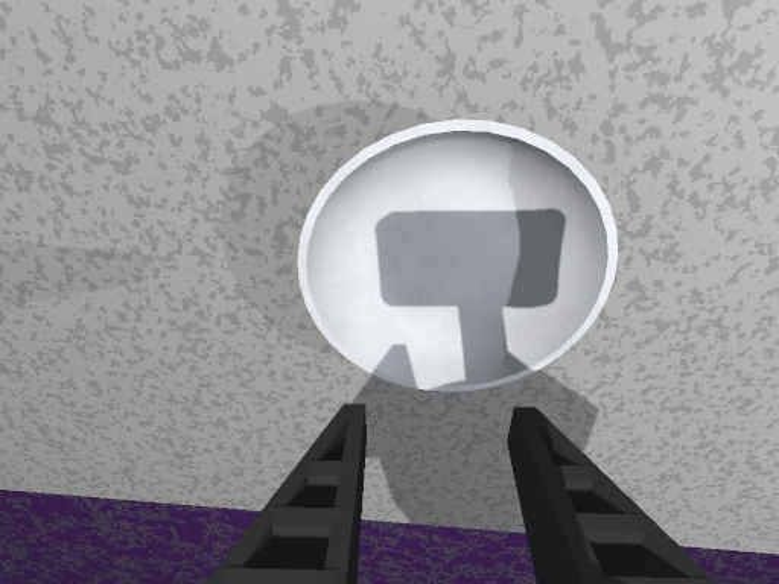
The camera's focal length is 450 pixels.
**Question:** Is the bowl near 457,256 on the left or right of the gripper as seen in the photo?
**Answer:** right

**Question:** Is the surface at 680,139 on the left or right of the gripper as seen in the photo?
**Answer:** right

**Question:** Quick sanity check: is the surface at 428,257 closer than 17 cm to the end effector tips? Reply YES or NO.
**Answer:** YES

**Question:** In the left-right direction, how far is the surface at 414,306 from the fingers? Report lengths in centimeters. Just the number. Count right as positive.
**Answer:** -0.2

